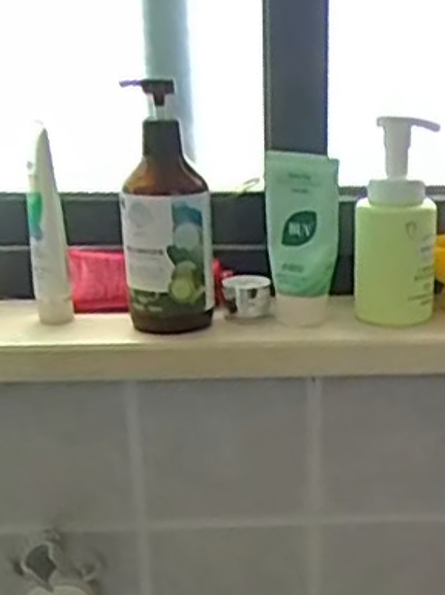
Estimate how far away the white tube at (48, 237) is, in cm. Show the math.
Edge pixels: (38, 126), (58, 324)
Physical size ≈ 15.5 cm
Size in the image = √((58 − 38)² + (324 − 126)²) = 199 px
Focal length ≈ 920 px
Distance = focal length × physical size ÷ size in the image = 920 × 15.5 ÷ 199 = 71.7 cm
